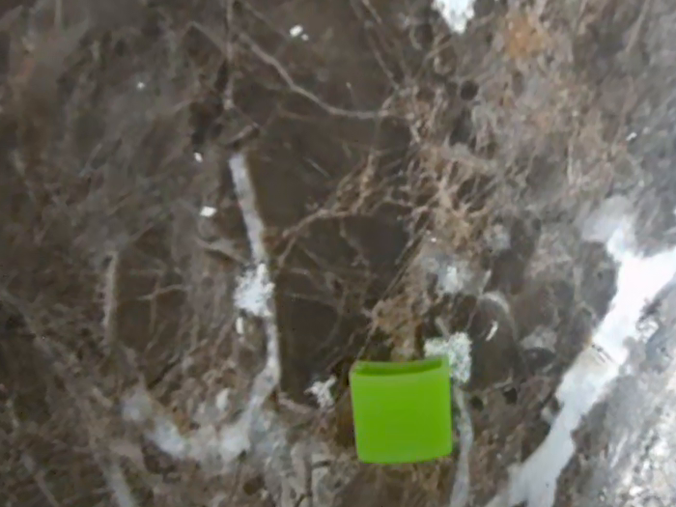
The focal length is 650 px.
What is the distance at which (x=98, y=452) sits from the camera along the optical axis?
0.469ft

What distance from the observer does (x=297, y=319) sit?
0.132 meters

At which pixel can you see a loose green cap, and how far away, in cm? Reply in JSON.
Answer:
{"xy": [399, 411], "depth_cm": 12.2}

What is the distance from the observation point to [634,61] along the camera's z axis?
0.370ft

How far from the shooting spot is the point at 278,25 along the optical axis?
12.6cm

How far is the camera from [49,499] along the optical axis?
0.479ft

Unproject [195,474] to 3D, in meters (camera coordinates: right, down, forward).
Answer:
(-0.026, 0.041, 0.140)

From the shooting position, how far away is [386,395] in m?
0.122

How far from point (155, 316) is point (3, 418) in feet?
0.115

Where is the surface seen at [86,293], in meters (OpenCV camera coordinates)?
(-0.045, 0.007, 0.139)

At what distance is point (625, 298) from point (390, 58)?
0.063 meters

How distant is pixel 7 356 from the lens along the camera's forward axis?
0.144 meters

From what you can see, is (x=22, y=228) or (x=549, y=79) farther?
(x=22, y=228)

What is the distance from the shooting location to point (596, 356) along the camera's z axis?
0.397 ft

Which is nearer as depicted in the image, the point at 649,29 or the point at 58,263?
the point at 649,29

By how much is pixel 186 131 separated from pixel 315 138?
24 millimetres

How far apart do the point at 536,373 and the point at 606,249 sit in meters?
0.027

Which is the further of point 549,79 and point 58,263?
point 58,263
